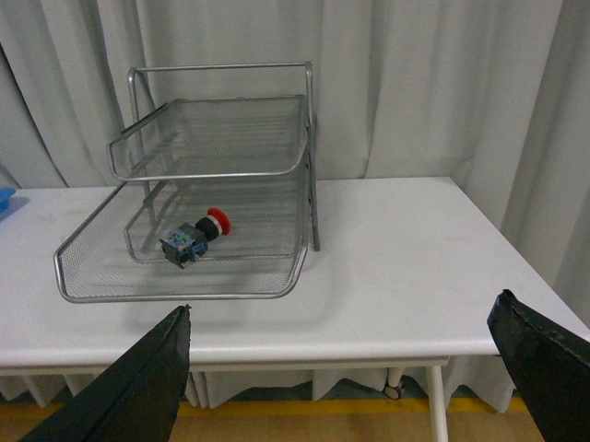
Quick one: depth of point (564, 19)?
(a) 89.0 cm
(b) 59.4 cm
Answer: b
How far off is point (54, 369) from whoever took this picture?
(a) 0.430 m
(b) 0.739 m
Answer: a
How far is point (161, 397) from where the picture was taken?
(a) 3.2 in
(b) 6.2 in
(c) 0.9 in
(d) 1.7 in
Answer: a
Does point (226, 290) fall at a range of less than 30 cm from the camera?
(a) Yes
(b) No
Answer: b
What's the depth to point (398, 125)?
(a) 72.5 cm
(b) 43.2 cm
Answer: a
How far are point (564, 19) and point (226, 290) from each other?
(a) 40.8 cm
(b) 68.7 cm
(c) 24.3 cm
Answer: b
